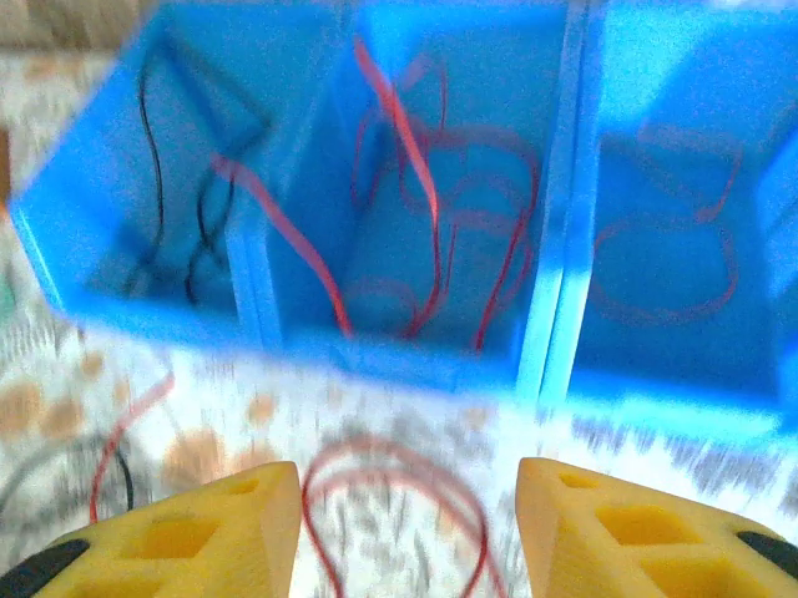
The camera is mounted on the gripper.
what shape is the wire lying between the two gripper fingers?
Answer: a curved, doubled loop
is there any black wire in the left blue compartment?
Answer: Yes, there is black wire in the left compartment.
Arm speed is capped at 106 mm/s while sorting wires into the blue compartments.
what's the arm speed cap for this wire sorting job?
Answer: 106 mm/s
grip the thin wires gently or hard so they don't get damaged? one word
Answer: Gently
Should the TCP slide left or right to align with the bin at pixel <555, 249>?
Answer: right
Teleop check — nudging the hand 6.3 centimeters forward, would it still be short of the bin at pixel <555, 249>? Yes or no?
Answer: yes
